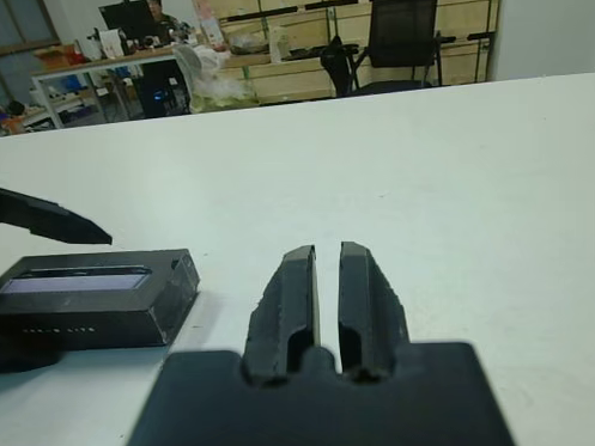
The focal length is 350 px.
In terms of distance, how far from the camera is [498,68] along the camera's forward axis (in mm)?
2321

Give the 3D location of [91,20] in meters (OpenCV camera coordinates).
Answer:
(-2.126, -2.082, 4.120)

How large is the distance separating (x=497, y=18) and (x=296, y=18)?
1294 millimetres

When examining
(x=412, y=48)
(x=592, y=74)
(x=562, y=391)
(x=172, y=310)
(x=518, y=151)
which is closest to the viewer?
(x=562, y=391)

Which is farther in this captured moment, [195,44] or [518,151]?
[195,44]

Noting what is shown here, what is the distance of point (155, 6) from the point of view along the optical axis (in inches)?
135.00

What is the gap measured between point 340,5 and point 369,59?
0.383 metres

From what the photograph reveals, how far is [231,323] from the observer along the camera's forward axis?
7.87 inches

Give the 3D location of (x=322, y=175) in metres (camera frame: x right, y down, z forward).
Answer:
(0.026, -0.048, 0.369)

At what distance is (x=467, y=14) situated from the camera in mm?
2289

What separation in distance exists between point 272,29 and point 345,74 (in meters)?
0.744

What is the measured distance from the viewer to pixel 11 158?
25.50 inches

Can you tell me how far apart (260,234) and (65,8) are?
508.9 cm

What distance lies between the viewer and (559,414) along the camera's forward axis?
0.398 ft

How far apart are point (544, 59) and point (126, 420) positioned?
2.747 metres

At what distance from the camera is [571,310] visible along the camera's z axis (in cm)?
16.4

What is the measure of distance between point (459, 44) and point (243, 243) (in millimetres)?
2639

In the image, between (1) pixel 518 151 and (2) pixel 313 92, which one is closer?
(1) pixel 518 151

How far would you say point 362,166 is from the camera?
0.372m

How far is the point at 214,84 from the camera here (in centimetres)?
256.1

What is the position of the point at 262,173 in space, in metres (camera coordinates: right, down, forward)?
(-0.037, -0.052, 0.399)

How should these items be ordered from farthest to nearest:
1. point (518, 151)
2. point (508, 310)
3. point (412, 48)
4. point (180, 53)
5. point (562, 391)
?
point (180, 53)
point (412, 48)
point (518, 151)
point (508, 310)
point (562, 391)

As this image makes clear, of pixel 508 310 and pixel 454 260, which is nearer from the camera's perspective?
pixel 508 310
